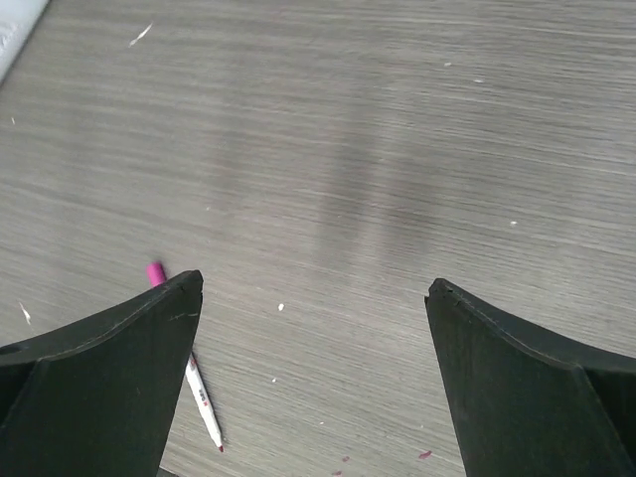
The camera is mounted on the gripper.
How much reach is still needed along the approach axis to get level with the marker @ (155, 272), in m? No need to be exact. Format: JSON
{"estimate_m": 0.10}

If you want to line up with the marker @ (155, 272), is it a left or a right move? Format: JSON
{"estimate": "left"}

